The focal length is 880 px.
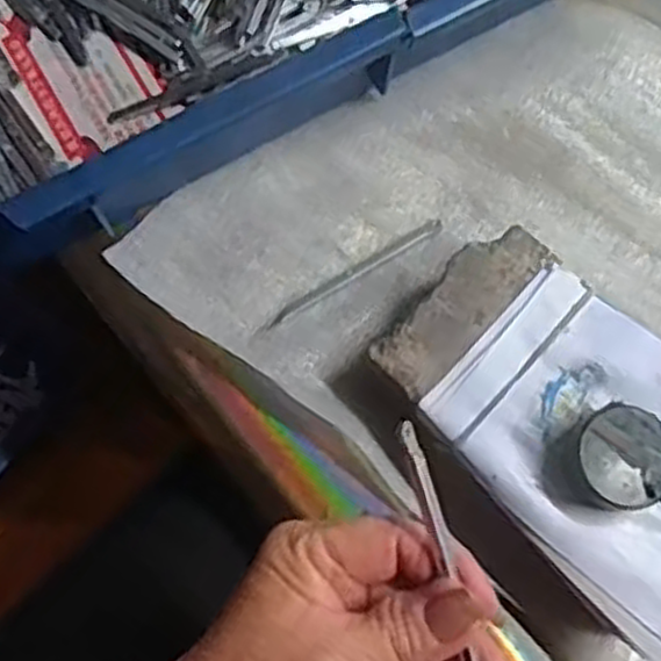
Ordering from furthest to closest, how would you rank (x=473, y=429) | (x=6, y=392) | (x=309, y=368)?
(x=6, y=392)
(x=309, y=368)
(x=473, y=429)

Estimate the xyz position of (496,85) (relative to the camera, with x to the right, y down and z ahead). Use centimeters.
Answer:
(8.1, -11.9, 41.9)

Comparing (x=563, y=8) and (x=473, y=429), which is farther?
(x=563, y=8)

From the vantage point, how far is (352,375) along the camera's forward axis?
0.397m

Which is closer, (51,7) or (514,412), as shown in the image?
(514,412)

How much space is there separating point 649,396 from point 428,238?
12.3 centimetres

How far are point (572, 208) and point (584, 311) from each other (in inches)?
2.99

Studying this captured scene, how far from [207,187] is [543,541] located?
21.7 centimetres

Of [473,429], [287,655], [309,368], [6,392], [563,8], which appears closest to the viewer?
[287,655]

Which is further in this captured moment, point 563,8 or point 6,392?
point 6,392

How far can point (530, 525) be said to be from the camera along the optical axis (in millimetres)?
351

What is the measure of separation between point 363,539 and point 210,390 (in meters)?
0.146

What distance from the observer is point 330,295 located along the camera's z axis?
0.408m

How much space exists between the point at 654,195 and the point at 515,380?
0.421ft

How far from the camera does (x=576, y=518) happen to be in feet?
1.149

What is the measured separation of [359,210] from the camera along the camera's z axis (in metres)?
0.417

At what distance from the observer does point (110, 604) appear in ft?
1.579

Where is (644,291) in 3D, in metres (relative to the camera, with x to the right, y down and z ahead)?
(0.147, -0.019, 0.410)

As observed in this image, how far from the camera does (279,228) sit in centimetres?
41.4

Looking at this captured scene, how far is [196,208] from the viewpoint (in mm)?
414

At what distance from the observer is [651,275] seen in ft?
1.354

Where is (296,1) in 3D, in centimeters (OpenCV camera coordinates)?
(-1.6, -15.9, 41.4)

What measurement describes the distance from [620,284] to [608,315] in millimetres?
53
